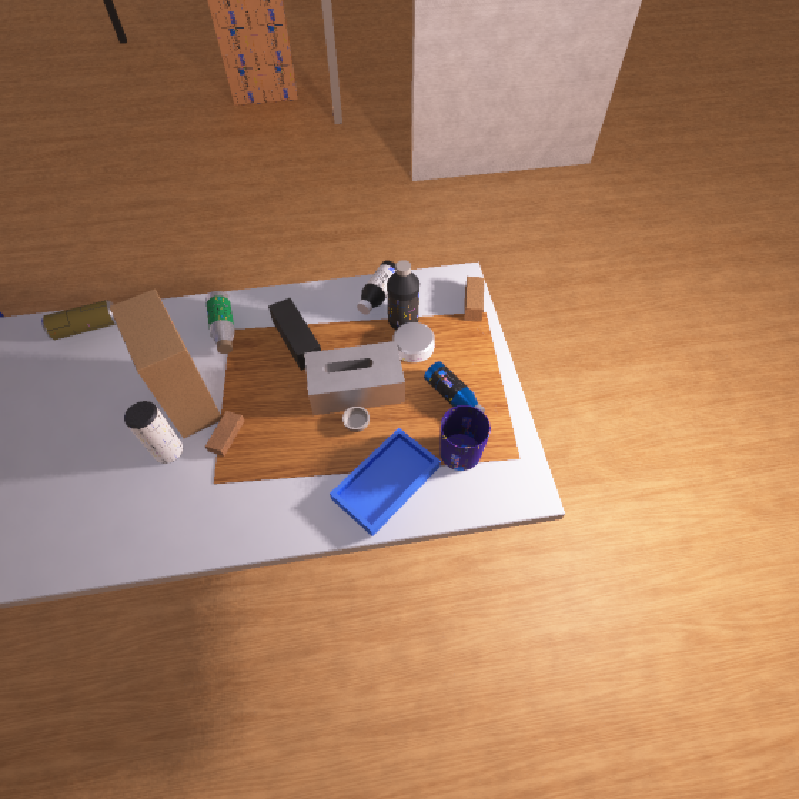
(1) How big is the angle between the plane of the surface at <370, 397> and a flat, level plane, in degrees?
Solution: 90
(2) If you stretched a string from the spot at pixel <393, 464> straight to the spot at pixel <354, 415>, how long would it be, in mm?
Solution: 127
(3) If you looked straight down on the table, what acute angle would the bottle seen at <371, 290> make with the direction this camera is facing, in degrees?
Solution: 27
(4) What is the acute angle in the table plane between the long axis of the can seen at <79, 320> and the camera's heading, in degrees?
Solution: 70
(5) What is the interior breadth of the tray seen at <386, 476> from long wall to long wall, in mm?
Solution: 84
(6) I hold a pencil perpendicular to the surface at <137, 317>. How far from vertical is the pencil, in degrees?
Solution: 0
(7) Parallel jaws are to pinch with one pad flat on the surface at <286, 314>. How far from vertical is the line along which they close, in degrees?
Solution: 0
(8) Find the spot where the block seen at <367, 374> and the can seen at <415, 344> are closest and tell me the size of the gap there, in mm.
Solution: 10
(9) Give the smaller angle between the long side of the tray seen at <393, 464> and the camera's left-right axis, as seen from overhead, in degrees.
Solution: 48
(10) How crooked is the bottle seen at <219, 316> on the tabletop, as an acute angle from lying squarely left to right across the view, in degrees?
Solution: 74
